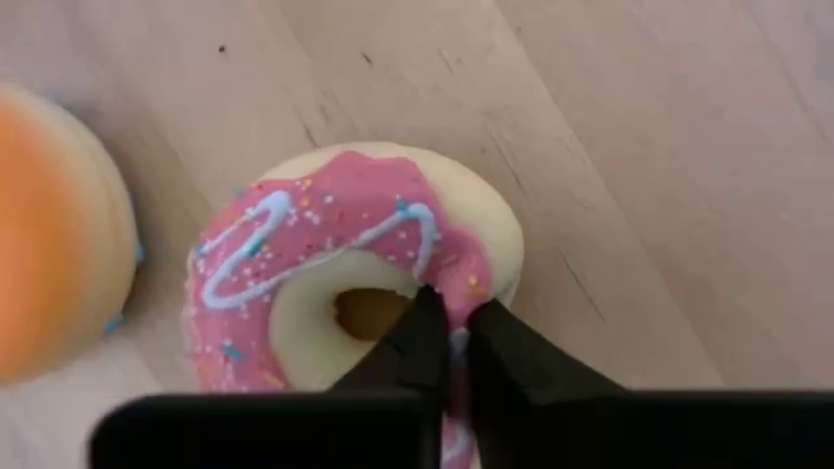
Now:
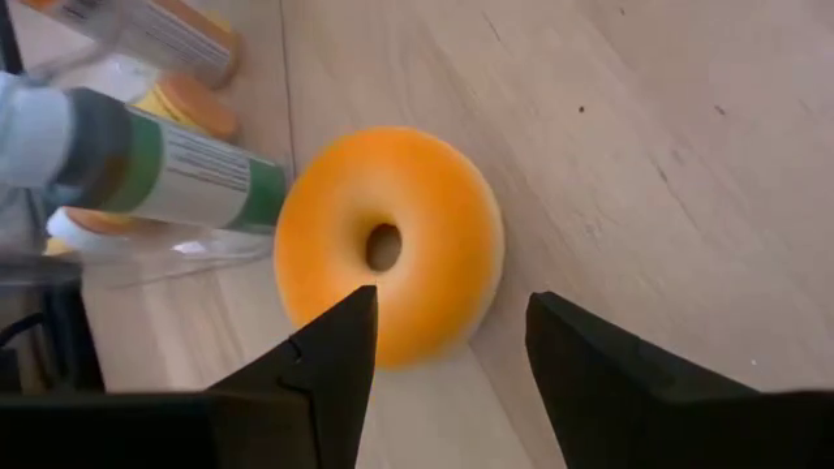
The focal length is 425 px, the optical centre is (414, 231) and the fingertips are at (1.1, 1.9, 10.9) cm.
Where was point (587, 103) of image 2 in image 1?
[229, 42]
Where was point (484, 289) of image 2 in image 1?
[82, 288]
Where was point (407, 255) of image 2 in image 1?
out of view
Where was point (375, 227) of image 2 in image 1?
out of view
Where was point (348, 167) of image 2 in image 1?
out of view
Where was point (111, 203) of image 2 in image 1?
out of view
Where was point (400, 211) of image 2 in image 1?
out of view
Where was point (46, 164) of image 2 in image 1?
out of view
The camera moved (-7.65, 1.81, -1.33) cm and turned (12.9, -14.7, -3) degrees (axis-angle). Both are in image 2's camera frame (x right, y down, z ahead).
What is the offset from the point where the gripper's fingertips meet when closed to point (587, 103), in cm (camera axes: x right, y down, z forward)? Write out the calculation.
In image 1: (229, 42)
Lens distortion: small
Corrected for the turn = (229, 42) rotated by (-12.9, 14.7, 3) degrees = (362, 151)
Disparity in x = 362 - 587 = -225 px
Pixels from centre = 362 - 414 = -52 px
Depth = (focal length × move right - pixels from centre × move ahead) / disparity = (425 × (-7.65) - (-52) × (-1.33)) / (-225) = (-3251.25 - 69.16) / (-225) = -3320.41 / (-225) = 14.8 cm
Right of the camera = (x - centre x) × depth / focal length = (587 - 414) × 14.8 / 425 = 6.0 cm
Down from the camera = (y - centre y) × depth / focal length = (103 - 231) × 14.8 / 425 = -4.5 cm
From the fingertips = (right, down, depth) - fingertips = (6.0, -4.5, 14.8) - (1.1, 1.9, 10.9) = (4.9, -6.4, 3.9) cm
Is that point where the fingertips would close? no
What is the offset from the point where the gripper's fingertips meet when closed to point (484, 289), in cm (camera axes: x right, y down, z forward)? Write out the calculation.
In image 1: (82, 288)
Lens distortion: small
Corrected for the turn = (82, 288) rotated by (-12.9, 14.7, 3) degrees = (216, 361)
Disparity in x = 216 - 484 = -268 px
Pixels from centre = 216 - 414 = -198 px
Depth = (focal length × move right - pixels from centre × move ahead) / disparity = (425 × (-7.65) - (-198) × (-1.33)) / (-268) = (-3251.25 - 263.34) / (-268) = -3514.59 / (-268) = 13.1 cm
Right of the camera = (x - centre x) × depth / focal length = (484 - 414) × 13.1 / 425 = 2.2 cm
Down from the camera = (y - centre y) × depth / focal length = (289 - 231) × 13.1 / 425 = 1.8 cm
From the fingertips = (right, down, depth) - fingertips = (2.2, 1.8, 13.1) - (1.1, 1.9, 10.9) = (1.1, -0.1, 2.2) cm
Is that point where the fingertips would close? no
